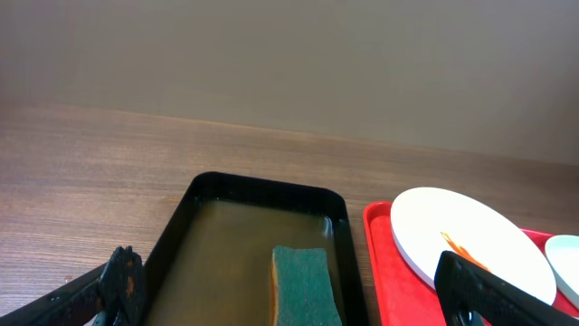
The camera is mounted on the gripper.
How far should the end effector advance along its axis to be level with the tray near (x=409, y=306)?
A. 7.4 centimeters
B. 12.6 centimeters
B
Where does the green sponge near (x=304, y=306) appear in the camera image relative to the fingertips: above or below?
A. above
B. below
B
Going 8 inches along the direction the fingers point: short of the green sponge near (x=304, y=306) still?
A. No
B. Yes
A
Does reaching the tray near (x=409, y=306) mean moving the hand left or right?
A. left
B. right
B
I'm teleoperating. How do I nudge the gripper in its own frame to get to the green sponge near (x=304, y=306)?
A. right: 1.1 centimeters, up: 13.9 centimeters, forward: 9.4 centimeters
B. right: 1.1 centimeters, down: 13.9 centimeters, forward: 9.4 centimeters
B
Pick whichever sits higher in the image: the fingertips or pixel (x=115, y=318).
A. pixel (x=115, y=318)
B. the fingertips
B
